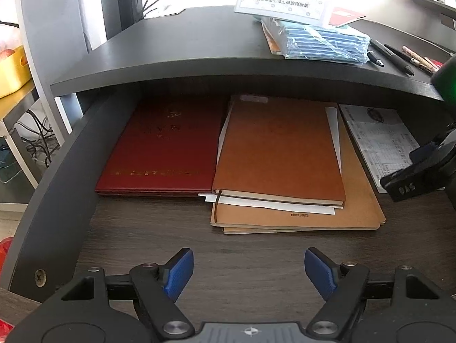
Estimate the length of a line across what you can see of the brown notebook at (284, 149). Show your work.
Actual size ≈ 15.5 cm
Edge pixels: (222, 144), (335, 154)
Apparent size = √((335 − 222)² + (154 − 144)²) = 113 px
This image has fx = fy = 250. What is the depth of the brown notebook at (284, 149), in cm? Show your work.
Depth = focal length × actual size ÷ apparent size = 250 × 15.5 ÷ 113 = 34.3 cm
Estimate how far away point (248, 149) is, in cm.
33.6
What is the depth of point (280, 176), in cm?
30.5
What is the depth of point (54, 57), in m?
0.402
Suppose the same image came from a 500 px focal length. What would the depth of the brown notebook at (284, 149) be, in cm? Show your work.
Depth = focal length × actual size ÷ apparent size = 500 × 15.5 ÷ 113 = 68.6 cm
